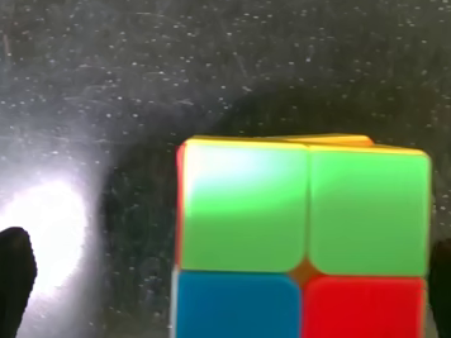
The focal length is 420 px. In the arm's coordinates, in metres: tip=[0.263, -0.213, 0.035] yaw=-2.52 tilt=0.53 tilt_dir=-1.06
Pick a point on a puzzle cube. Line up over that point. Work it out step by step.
Puzzle cube: pixel (303, 217)
Going straight down, the gripper lands at: (232, 241)
Offset right in the image ≈ 0.013 m
Offset up in the image ≈ 0.011 m
Image right, in the arm's axes = (cos(yaw), sin(yaw)) = (cos(-2.52), sin(-2.52)) = (-0.813, -0.582)
Image up, in the arm's axes = (-sin(yaw), cos(yaw)) = (0.582, -0.813)
Move = offset right × image right + offset up × image up = 0.013 × (-0.813, -0.582) + 0.011 × (0.582, -0.813) = (-0.004, -0.017) m
Goal = tip + move = (0.263, -0.213) + (-0.004, -0.017) = (0.259, -0.230) m
Length of the move = √((-0.004)² + (-0.017)²) = 0.017 m
Lined up to begin with (within 0.02 m)? 0.017 < 0.02, so yes
